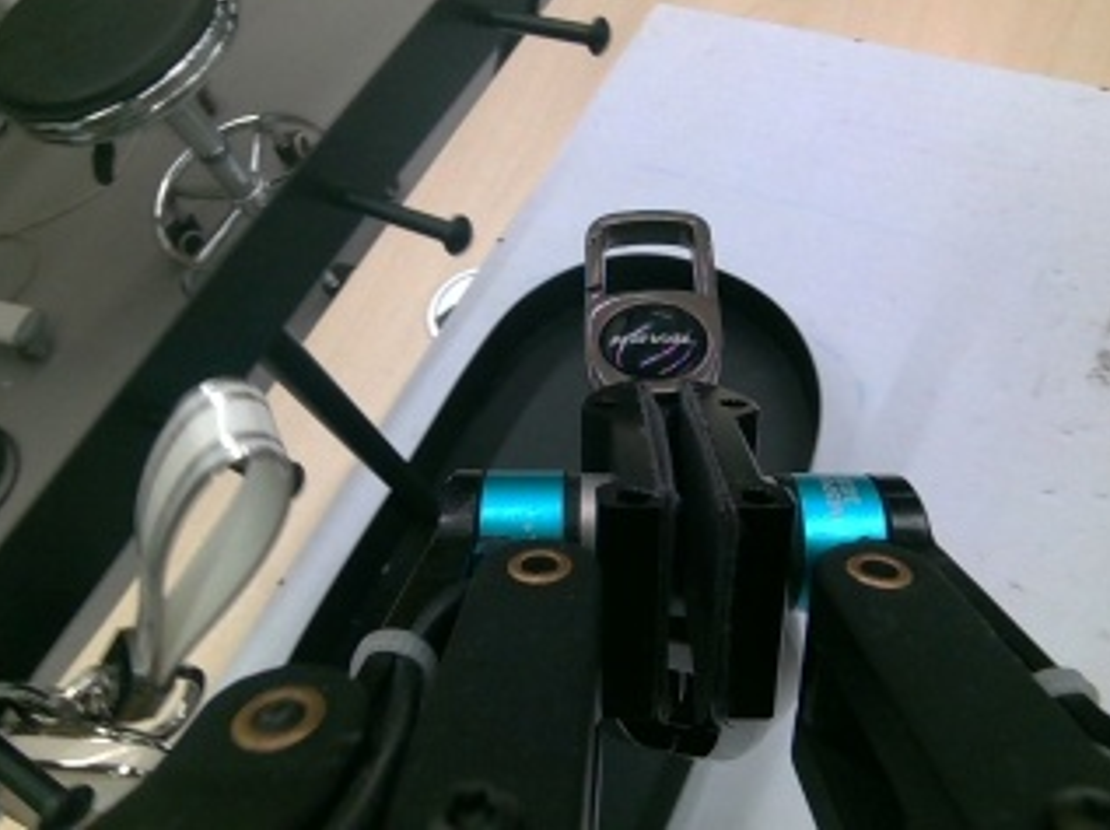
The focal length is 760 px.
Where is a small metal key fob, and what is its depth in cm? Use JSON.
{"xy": [653, 330], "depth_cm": 14.5}
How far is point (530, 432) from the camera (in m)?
0.357
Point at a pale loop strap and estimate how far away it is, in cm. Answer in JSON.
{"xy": [218, 436], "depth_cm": 12.0}
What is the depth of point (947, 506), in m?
0.315
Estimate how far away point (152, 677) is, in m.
0.154
